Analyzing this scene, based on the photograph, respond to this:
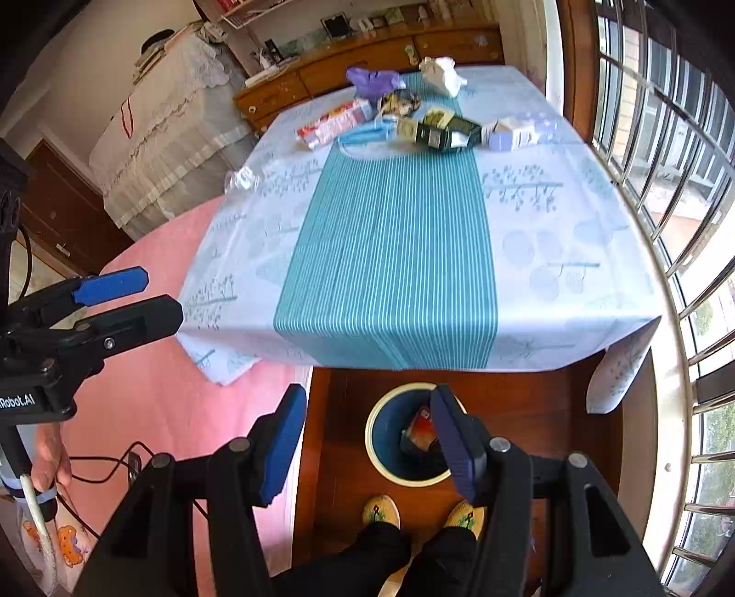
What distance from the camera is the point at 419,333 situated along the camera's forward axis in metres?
0.253

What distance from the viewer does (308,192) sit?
38.0 cm

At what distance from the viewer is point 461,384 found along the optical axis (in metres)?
0.823

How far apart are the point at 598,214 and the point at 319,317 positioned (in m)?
0.332

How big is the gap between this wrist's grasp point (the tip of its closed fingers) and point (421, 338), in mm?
140

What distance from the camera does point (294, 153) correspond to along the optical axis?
0.459m

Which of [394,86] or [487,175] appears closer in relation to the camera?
[487,175]

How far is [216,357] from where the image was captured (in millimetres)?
434

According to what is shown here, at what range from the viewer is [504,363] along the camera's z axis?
0.980ft

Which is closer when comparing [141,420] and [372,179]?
[372,179]

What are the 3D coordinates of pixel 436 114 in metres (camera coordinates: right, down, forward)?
(0.099, -0.295, 0.324)

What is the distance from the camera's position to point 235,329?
32.3 cm

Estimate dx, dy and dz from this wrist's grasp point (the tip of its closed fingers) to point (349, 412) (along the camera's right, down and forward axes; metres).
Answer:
(-0.064, 0.286, 0.775)

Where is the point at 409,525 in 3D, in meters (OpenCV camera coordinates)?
(0.125, 0.648, 0.688)

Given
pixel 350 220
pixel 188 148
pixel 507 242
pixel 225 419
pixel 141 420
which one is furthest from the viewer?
pixel 188 148

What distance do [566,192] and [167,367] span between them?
81.6 cm

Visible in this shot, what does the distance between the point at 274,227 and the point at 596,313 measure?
15.86 inches

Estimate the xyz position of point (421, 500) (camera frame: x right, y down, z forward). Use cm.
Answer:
(16.2, 56.2, 71.3)

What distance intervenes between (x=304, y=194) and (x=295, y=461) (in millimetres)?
573

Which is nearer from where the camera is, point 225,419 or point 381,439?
point 225,419

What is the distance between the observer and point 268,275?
33.2 centimetres

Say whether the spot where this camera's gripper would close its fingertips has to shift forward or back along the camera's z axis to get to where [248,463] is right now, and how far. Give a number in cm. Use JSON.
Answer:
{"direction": "back", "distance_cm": 5.7}

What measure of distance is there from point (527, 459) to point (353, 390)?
895 millimetres

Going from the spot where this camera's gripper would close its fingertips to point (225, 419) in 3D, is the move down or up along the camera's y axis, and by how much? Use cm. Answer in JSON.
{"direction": "down", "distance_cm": 15.8}

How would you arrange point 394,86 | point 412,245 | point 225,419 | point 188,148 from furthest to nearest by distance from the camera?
point 188,148 > point 225,419 > point 394,86 > point 412,245

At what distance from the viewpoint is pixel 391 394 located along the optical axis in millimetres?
643

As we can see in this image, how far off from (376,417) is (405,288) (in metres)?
0.463
